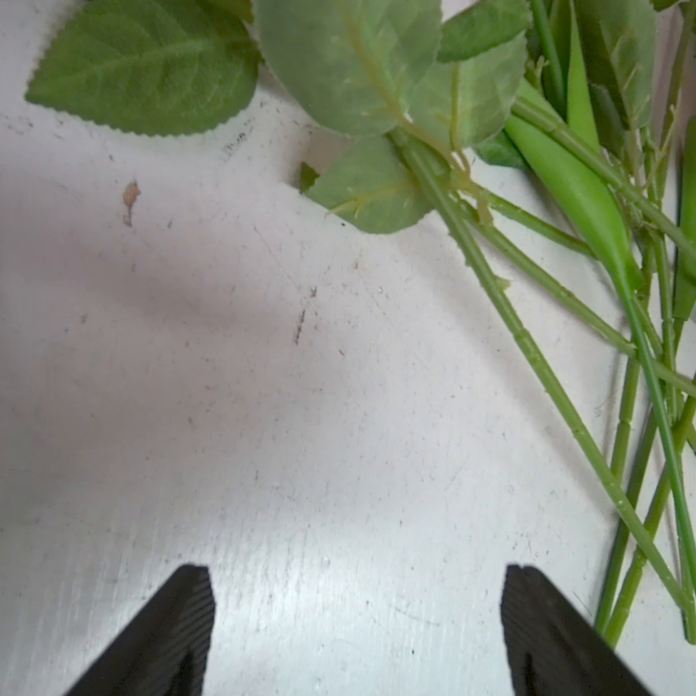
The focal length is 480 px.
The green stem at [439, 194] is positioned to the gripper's right.
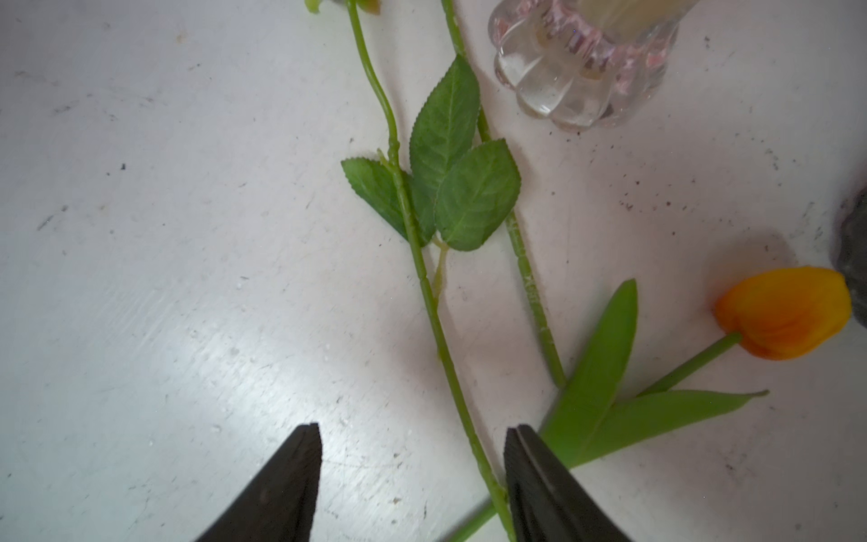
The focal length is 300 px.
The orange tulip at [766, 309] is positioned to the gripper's right.
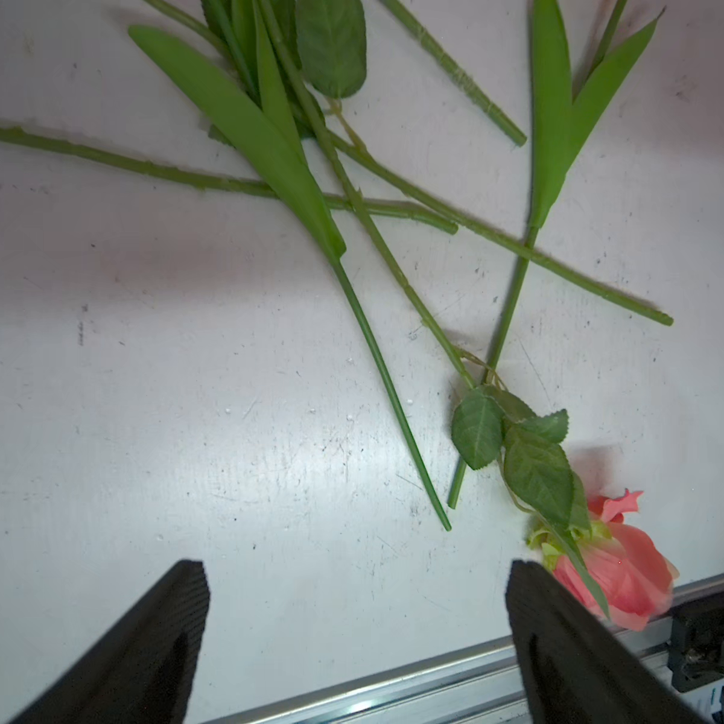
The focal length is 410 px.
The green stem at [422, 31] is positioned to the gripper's right.
